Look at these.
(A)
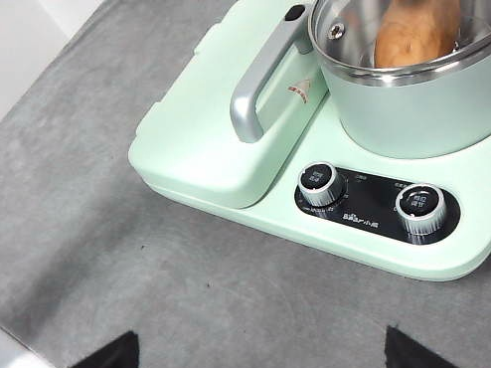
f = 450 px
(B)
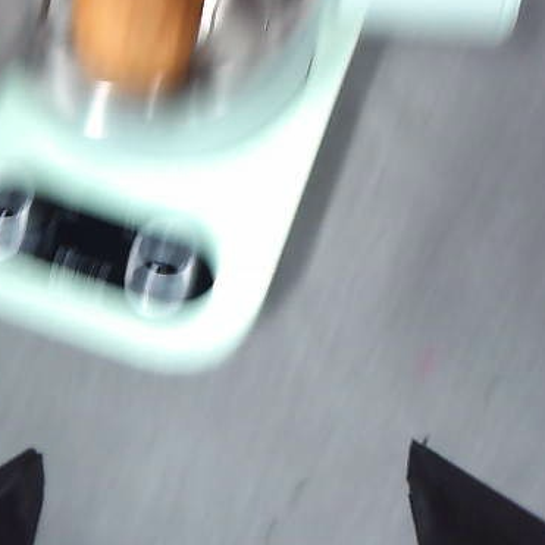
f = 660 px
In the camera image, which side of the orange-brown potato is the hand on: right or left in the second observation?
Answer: Right.
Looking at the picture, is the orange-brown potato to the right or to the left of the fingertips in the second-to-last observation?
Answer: Right.
